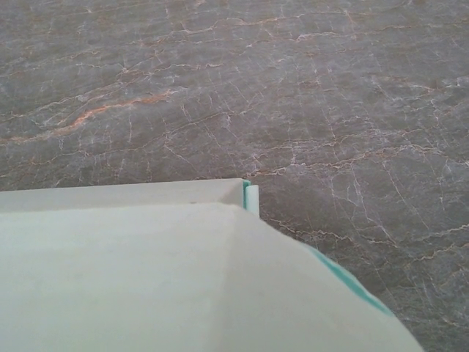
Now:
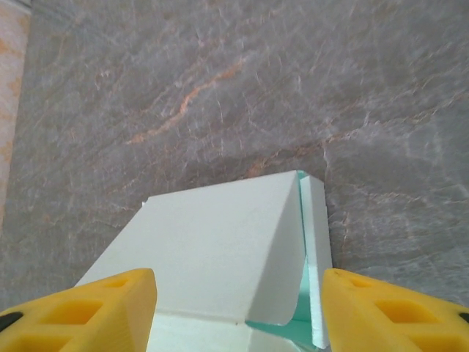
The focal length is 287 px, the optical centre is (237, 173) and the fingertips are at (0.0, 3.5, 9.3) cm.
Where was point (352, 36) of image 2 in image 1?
[281, 96]
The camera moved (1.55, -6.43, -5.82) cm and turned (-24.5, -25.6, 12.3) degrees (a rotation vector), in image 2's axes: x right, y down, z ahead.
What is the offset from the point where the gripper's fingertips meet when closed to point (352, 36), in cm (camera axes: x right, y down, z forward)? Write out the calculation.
Same point in image 1: (281, 96)
Lens distortion: small
With the camera's turn undone = (281, 96) rotated by (24.5, 25.6, -12.3) degrees = (426, -135)
Disparity in y = -135 - 36 = -171 px
Pixels from centre = -135 - 173 = -308 px
Depth = (focal length · move down - pixels from centre · move ahead) / disparity = (287 · (-6.43) - (-308) · (-5.82)) / (-171) = (-1845.41 - 1792.56) / (-171) = -3637.97 / (-171) = 21.3 cm
Right of the camera = (x - centre x) · depth / focal length = (352 - 237) · 21.3 / 287 = 8.5 cm
Down from the camera = (y - centre y) · depth / focal length = (36 - 173) · 21.3 / 287 = -10.2 cm
From the fingertips = (right, down, depth) - fingertips = (8.5, -10.2, 21.3) - (0.0, 3.5, 9.3) = (8.5, -13.7, 12.0) cm
Would closing now pinch that exact spot? no
